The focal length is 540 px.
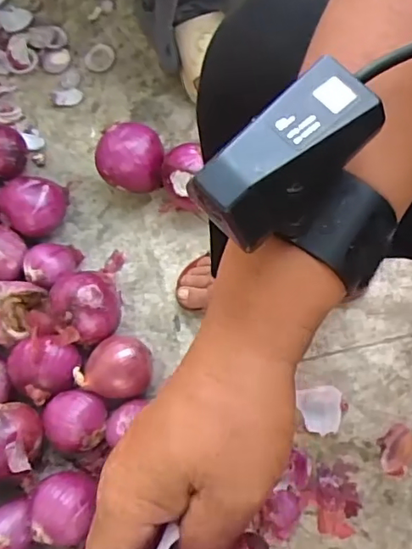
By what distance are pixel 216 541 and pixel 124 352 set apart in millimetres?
473

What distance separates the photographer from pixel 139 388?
0.667 m

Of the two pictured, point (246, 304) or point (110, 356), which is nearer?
point (246, 304)

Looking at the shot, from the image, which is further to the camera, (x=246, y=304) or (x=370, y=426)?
(x=370, y=426)

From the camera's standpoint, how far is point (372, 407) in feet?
2.188

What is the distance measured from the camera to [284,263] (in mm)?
208

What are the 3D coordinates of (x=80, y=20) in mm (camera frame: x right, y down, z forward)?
(-195, -397, 870)

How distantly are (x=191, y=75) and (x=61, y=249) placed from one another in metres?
0.308

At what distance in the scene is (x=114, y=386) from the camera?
0.658m

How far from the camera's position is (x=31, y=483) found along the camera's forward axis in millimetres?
659

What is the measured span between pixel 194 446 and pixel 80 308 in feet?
1.624

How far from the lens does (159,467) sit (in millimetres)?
194

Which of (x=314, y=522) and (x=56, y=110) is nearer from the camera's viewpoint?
(x=314, y=522)

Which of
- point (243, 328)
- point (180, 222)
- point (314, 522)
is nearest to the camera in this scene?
point (243, 328)

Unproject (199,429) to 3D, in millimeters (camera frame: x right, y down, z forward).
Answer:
(-2, 56, 194)

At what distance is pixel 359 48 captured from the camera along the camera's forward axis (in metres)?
0.210

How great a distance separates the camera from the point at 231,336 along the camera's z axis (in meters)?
0.205

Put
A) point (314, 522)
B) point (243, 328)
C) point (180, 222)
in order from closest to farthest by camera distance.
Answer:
point (243, 328)
point (314, 522)
point (180, 222)

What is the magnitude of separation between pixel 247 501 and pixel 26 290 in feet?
1.851

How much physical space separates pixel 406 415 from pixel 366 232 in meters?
0.526

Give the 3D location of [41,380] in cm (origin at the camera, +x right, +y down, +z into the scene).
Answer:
(-20.0, 13.0, 66.8)

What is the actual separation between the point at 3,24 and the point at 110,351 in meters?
0.571

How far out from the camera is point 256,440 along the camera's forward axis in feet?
0.634
